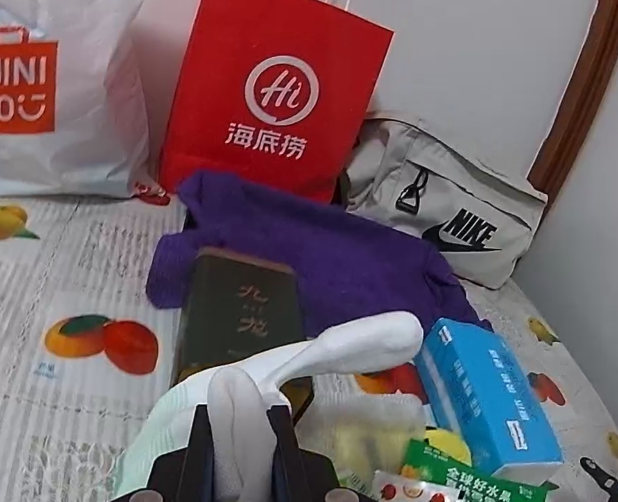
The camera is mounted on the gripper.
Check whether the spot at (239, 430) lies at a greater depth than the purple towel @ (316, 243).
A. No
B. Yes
A.
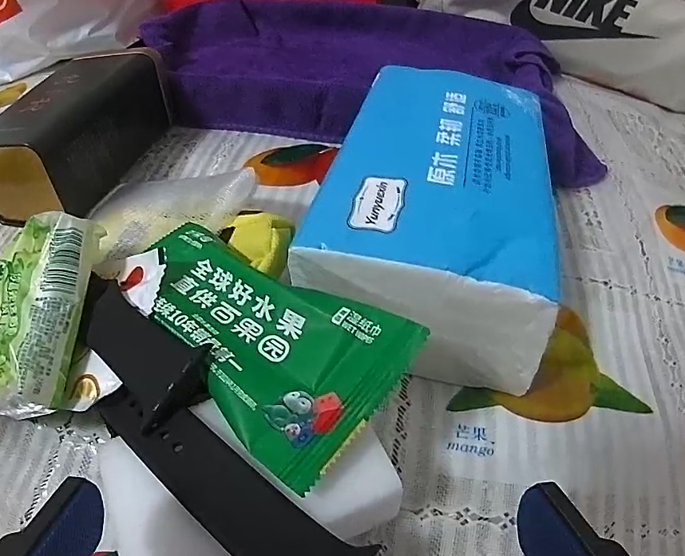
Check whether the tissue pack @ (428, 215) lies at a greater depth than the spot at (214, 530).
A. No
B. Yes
B.
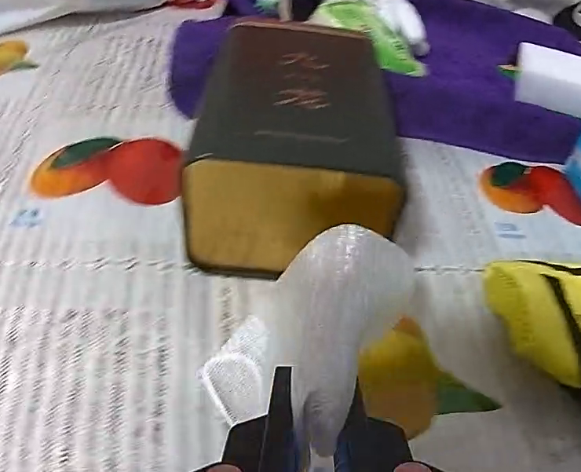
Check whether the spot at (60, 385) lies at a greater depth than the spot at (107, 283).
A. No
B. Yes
A.
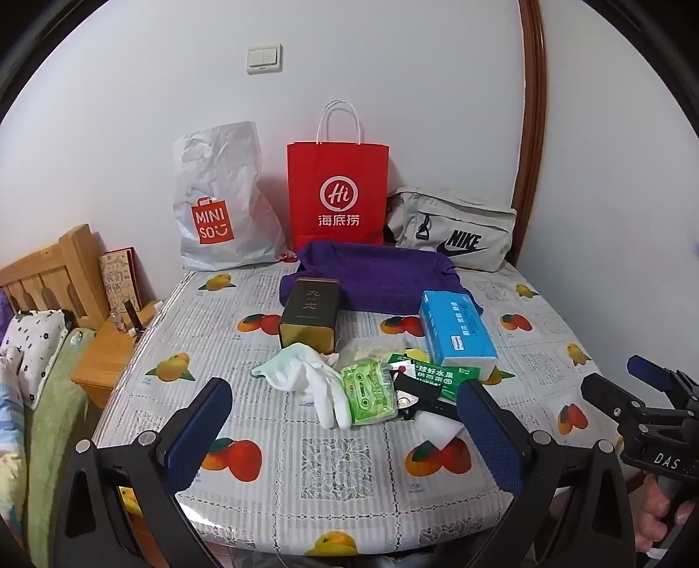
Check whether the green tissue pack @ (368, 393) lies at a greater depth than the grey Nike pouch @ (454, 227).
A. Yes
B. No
B.
